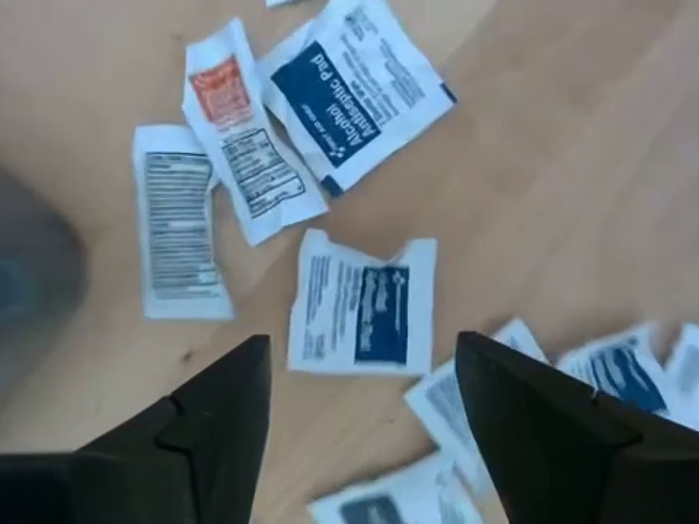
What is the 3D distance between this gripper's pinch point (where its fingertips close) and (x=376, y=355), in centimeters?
5.5

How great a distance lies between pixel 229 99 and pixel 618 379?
0.540 ft

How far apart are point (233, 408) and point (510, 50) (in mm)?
140

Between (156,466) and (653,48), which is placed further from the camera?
(653,48)

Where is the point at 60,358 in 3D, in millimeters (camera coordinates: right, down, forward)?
(-96, 32, 149)

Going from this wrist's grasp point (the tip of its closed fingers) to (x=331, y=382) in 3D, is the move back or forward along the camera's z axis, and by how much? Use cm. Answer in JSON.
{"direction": "forward", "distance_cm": 5.3}

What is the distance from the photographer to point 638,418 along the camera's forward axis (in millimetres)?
68

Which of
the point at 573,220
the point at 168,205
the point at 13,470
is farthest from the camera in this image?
the point at 573,220

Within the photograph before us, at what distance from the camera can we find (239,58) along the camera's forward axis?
14.1cm

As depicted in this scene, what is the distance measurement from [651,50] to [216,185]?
0.15 m

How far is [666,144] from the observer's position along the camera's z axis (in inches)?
6.54

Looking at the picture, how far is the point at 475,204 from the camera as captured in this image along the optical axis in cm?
16.0

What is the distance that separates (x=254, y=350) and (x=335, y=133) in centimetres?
8.1

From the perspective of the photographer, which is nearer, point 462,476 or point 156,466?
point 156,466

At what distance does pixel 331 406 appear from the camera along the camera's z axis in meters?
0.16

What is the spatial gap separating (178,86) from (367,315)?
9.5 centimetres

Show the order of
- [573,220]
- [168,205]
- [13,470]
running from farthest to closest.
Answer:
[573,220] > [168,205] > [13,470]

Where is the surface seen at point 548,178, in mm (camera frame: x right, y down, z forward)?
(66, -28, 163)

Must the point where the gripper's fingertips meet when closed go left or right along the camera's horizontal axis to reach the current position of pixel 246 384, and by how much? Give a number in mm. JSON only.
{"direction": "left", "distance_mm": 20}

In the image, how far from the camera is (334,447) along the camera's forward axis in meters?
0.17

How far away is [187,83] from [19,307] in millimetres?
90

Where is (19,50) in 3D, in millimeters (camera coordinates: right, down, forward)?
(-99, -64, 134)

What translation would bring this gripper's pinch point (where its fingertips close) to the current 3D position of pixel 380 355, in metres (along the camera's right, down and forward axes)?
(0.008, 0.012, 0.053)

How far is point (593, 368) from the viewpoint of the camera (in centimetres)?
17.2

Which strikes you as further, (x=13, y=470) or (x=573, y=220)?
(x=573, y=220)

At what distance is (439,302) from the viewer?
0.537 feet

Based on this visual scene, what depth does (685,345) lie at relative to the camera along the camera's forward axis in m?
0.18
